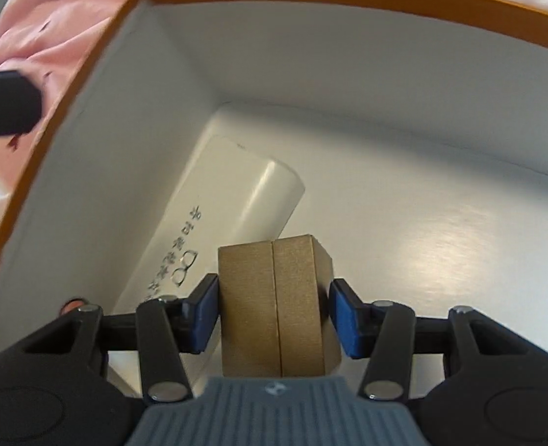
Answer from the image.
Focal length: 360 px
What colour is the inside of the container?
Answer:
The inside of the container is white.
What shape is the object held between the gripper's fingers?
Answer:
A rectangular box shape.
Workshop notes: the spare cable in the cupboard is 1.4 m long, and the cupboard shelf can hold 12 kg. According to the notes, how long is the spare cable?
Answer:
The spare cable is 1.4 m long.
Could you work out the distance between pixel (96, 262) and the spot at (205, 231)?
Answer:
It's about 7.2cm.
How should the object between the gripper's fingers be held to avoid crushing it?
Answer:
Grip gently and evenly.
Say how far pixel (306, 33) is from pixel (517, 125).
Answer:
They're about 11.1cm apart.
